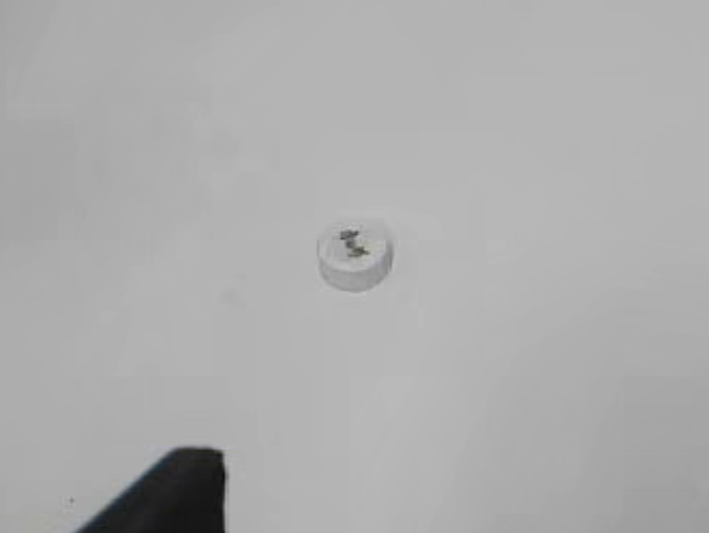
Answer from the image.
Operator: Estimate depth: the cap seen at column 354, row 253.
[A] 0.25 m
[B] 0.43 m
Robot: [B]
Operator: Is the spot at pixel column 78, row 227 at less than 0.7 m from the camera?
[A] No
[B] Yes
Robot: [B]
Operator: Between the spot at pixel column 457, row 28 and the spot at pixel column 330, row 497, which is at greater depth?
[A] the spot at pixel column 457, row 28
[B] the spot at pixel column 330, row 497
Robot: [A]
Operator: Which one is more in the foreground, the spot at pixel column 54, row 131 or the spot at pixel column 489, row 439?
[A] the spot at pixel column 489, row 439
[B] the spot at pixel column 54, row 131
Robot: [A]
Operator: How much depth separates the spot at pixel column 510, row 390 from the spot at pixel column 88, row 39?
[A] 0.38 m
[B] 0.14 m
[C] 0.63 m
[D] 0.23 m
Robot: [B]
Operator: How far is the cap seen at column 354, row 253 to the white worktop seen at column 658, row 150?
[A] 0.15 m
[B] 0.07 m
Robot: [A]
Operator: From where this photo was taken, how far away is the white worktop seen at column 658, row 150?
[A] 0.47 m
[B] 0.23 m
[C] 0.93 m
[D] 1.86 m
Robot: [A]
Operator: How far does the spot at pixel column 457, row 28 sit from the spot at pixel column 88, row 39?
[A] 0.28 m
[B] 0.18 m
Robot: [B]
